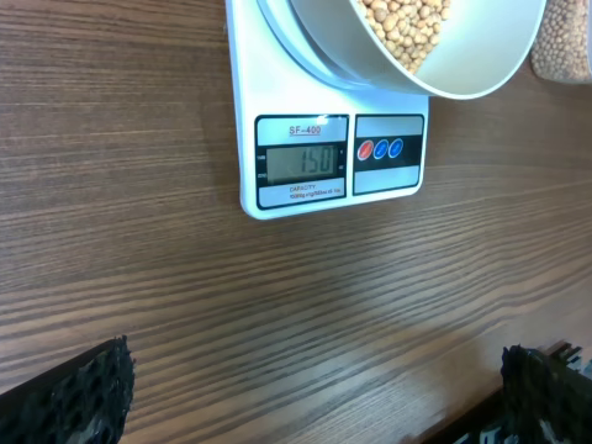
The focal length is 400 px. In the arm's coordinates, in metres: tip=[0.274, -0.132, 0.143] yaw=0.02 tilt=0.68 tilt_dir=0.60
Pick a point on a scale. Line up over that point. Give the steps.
Scale: pixel (333, 131)
Where the gripper would land: (169, 256)
Gap right in the image ≈ 0.097 m
Gap up in the image ≈ 0.075 m
Image right, in the arm's axes = (cos(yaw), sin(yaw)) = (cos(0.02), sin(0.02)) = (1.000, 0.020)
Image up, in the arm's axes = (-sin(yaw), cos(yaw)) = (-0.020, 1.000)
Move = gap right × image right + gap up × image up = 0.097 × (1.000, 0.020) + 0.075 × (-0.020, 1.000) = (0.096, 0.077) m
New position = tip + move = (0.274, -0.132) + (0.096, 0.077) = (0.370, -0.055) m
Distance to move = √(0.096² + 0.077²) = 0.123 m
Lined up already (within 0.02 m)? 0.123 ≥ 0.02, so no
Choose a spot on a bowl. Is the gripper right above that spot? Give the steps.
Bowl: pixel (490, 30)
Where the gripper would land: (169, 256)
Gap right in the image ≈ 0.173 m
Gap up in the image ≈ 0.137 m
Image right, in the arm's axes = (cos(yaw), sin(yaw)) = (cos(0.02), sin(0.02)) = (1.000, 0.020)
Image up, in the arm's axes = (-sin(yaw), cos(yaw)) = (-0.020, 1.000)
Move = gap right × image right + gap up × image up = 0.173 × (1.000, 0.020) + 0.137 × (-0.020, 1.000) = (0.170, 0.140) m
New position = tip + move = (0.274, -0.132) + (0.170, 0.140) = (0.444, 0.008) m
Distance to move = √(0.170² + 0.140²) = 0.220 m
Lined up (within 0.02 m)? 0.220 ≥ 0.02, so no
